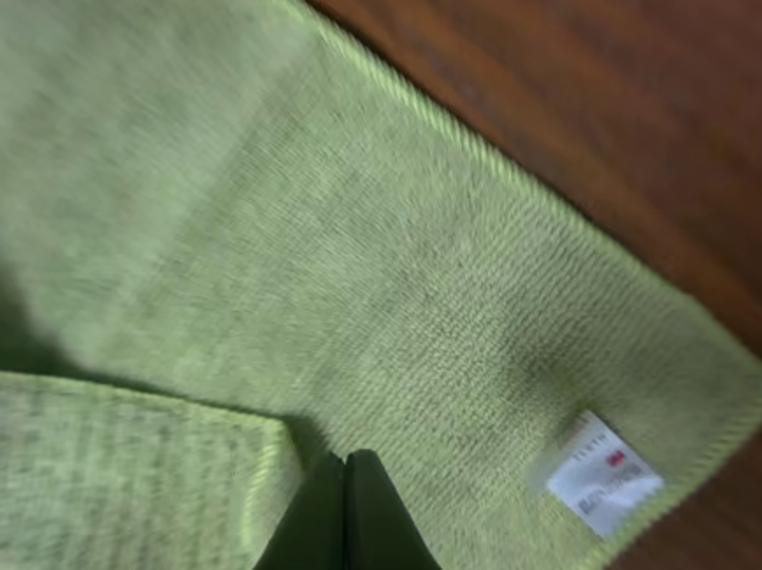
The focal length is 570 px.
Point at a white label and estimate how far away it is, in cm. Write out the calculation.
Location: (601, 481)
Opposite edges: (566, 446), (632, 509)
Size in the image = √((632 - 566)² + (509 - 446)²) = 91 px
Actual size ≈ 2.2 cm
Distance from the camera = focal length × actual size / size in the image = 570 × 2.2 / 91 = 13.8 cm
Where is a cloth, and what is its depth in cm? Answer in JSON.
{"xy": [192, 227], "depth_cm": 16.7}
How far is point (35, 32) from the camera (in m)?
0.178
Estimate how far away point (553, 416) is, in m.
0.143
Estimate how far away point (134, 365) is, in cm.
17.3
